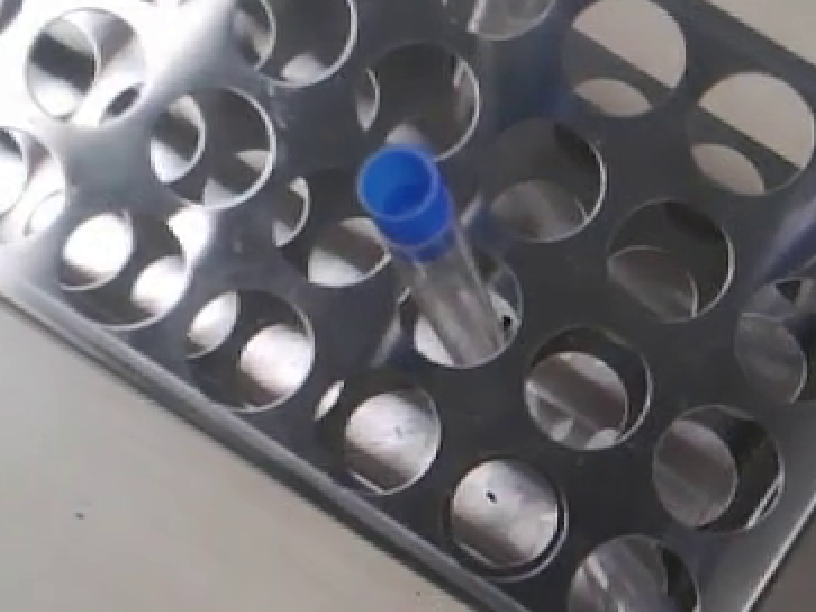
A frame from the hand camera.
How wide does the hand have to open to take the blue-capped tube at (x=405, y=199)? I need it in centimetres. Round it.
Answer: ~1 centimetre.
